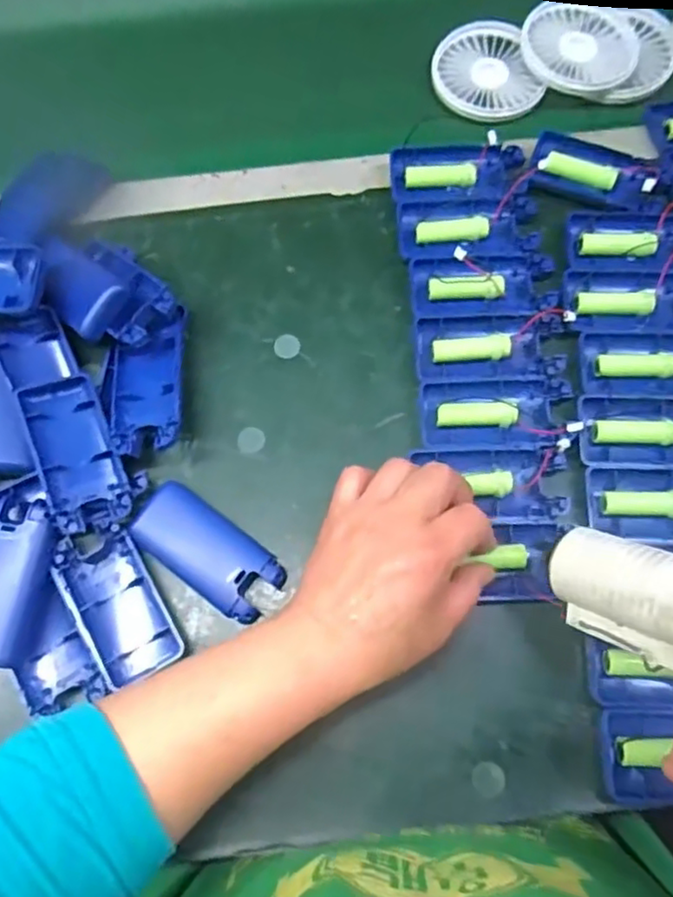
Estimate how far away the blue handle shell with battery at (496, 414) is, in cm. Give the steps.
Opposite edges: (420, 415), (552, 412)
Physical span: about 8.3 cm
Span in the image = sqrt((552 - 420)^2 + (415 - 412)^2) = 132 px
Focal length: about 650 px
Depth = focal length * physical span / span in the image = 650 * 8.3 / 132 = 40.9 cm
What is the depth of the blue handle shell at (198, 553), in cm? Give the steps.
Opposite edges: (156, 489), (280, 589)
Physical span: about 9.5 cm
Span in the image = sqrt((280 - 156)^2 + (589 - 489)^2) = 159 px
Depth = focal length * physical span / span in the image = 650 * 9.5 / 159 = 38.8 cm
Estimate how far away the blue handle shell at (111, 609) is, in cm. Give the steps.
Opposite edges: (65, 538), (137, 680)
Physical span: about 9.4 cm
Span in the image = sqrt((137 - 65)^2 + (680 - 538)^2) = 159 px
Depth = focal length * physical span / span in the image = 650 * 9.4 / 159 = 38.4 cm
